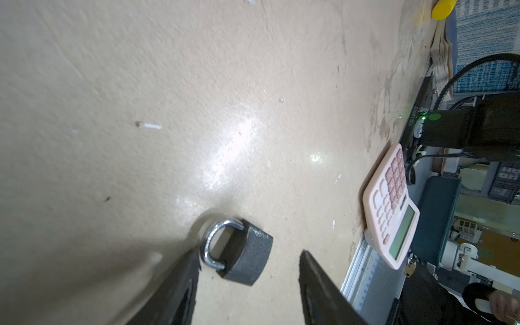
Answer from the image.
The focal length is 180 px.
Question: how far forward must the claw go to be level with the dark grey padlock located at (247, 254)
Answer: 12 mm

